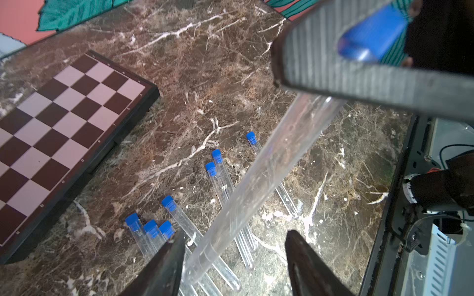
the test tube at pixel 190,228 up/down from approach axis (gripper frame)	128 mm down.
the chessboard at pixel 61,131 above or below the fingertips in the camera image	Above.
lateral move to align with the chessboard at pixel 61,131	254 mm left.
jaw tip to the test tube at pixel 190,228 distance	176 mm.
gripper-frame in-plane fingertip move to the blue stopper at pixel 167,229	94 mm left and 121 mm down.
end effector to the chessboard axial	165 mm.
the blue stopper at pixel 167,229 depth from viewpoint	236 mm.
